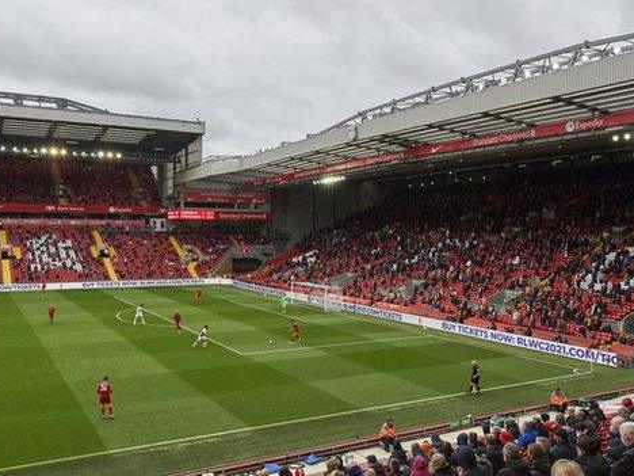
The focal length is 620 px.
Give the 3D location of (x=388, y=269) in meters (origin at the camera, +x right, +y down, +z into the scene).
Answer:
(6.03, 2.64, 52.54)

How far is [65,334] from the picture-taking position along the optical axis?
3325cm

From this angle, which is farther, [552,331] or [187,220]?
[187,220]

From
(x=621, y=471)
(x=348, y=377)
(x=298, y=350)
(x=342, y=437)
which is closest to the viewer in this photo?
(x=621, y=471)

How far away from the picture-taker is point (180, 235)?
73760 mm

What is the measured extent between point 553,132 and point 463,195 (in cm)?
2530

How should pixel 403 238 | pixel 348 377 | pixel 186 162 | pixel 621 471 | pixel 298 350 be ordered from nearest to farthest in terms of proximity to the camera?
pixel 621 471, pixel 348 377, pixel 298 350, pixel 403 238, pixel 186 162

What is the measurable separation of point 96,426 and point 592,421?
1367 centimetres

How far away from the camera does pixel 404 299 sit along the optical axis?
45.2 meters

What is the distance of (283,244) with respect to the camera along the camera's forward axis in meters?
75.8

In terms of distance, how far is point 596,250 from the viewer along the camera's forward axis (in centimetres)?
3933

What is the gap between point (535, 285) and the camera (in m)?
39.2

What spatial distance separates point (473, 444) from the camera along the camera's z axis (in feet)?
36.6

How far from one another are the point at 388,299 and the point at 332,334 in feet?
39.8

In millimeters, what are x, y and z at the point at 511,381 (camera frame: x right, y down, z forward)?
(7670, 5666, 24419)

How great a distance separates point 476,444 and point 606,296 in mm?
26606

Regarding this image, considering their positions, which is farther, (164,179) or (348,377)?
(164,179)

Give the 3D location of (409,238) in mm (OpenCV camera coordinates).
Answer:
(8484, 2, 56619)

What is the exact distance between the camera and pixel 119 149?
243ft

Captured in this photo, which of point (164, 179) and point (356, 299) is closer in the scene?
point (356, 299)

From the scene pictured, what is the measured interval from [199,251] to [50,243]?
15718 mm

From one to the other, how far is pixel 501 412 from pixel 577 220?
2874 cm

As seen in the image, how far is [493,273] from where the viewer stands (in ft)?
141
